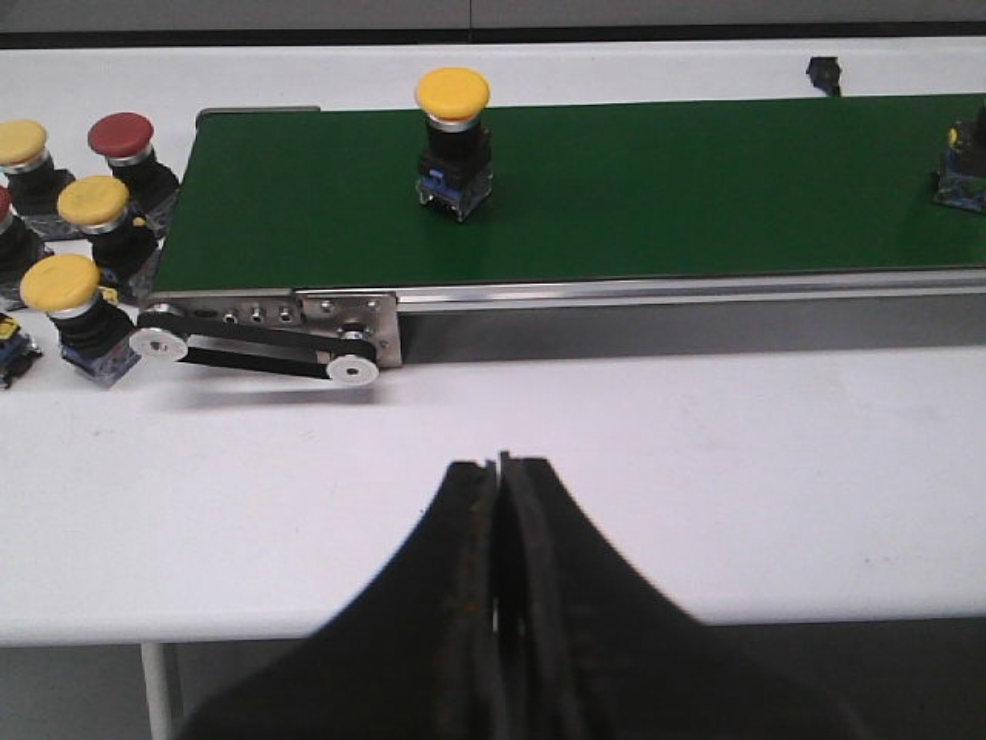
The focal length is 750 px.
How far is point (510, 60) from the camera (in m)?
0.635
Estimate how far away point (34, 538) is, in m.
0.388
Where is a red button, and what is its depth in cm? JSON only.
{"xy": [120, 134], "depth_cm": 46.3}
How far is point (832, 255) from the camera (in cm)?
41.1
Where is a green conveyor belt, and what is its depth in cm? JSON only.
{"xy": [724, 185], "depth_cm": 44.4}
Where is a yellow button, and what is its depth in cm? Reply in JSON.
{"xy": [453, 93], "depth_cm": 37.8}
